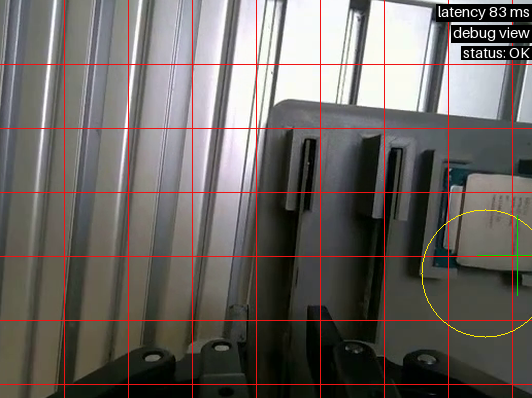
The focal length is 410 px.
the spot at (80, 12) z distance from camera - 188 mm
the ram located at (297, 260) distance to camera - 188 mm
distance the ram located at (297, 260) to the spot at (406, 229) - 54 mm
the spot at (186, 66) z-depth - 195 mm
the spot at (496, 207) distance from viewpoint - 182 mm
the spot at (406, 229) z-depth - 194 mm
